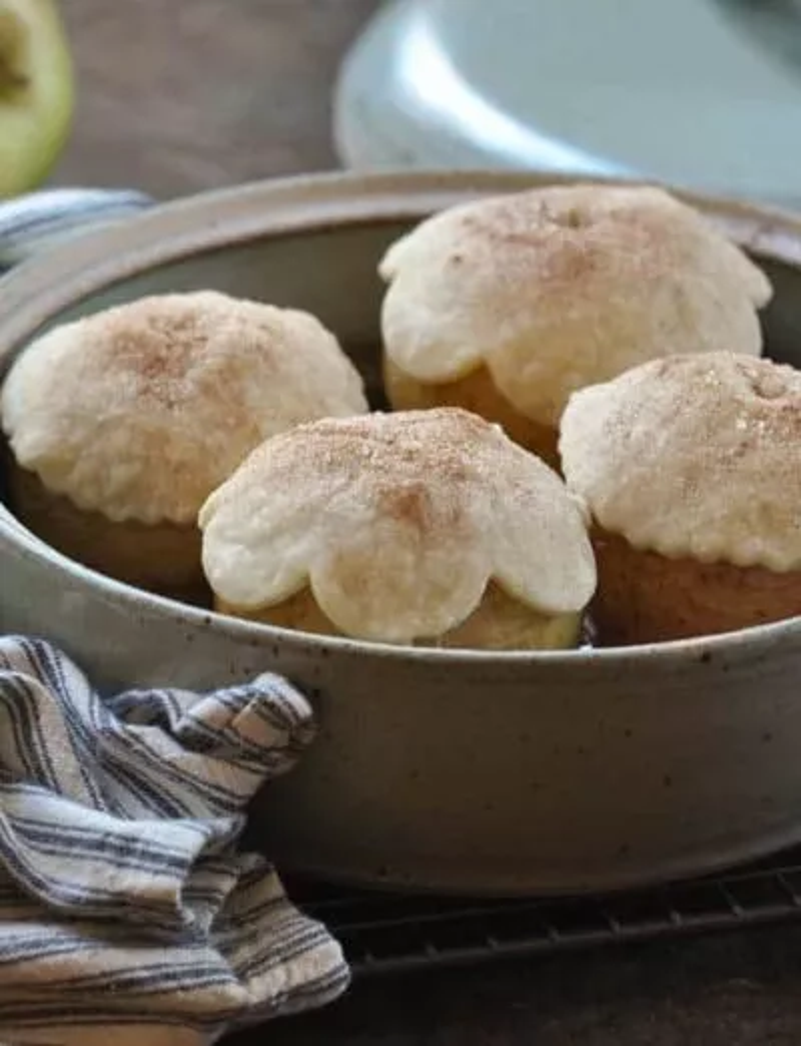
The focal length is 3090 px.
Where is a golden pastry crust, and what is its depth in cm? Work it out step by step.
Position in the image: (397, 526)
Opposite edges: (201, 521), (585, 530)
Span in pixels = sqrt((585 - 201)^2 + (530 - 521)^2) = 384 px
Real span: about 8.0 cm
Distance from the camera = focal length * real span / span in pixels = 3090 * 8.0 / 384 = 64.4 cm
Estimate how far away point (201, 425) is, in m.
0.700
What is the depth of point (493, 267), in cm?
74.0
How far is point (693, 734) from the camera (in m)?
0.617
